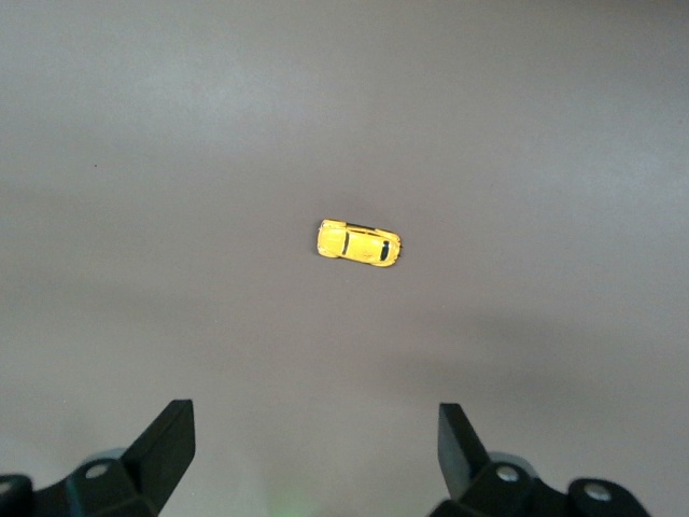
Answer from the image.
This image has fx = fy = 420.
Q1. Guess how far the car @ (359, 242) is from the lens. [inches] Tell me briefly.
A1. 20.1 inches, roughly.

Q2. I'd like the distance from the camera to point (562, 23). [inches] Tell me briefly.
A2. It's roughly 19.2 inches from the lens.

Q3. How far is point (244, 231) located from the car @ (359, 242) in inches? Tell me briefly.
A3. Just about 6.2 inches.

